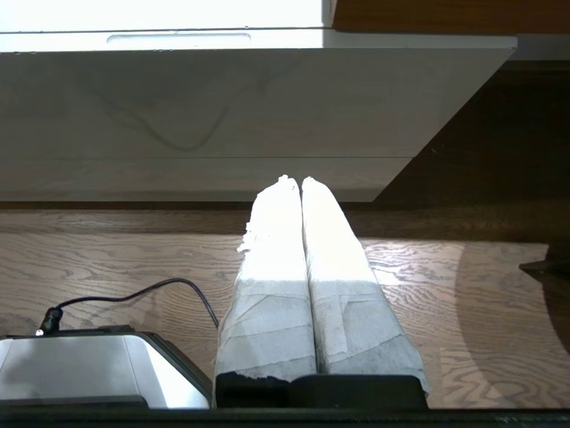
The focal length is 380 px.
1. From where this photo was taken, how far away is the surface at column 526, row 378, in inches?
~31.8 inches
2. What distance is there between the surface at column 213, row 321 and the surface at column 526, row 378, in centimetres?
~66.4 centimetres
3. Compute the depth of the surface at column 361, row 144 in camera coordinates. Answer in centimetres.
~49.9 centimetres
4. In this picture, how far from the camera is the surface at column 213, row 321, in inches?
~32.2 inches
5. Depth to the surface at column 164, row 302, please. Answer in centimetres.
~82.7 centimetres
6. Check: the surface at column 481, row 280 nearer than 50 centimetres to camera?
no
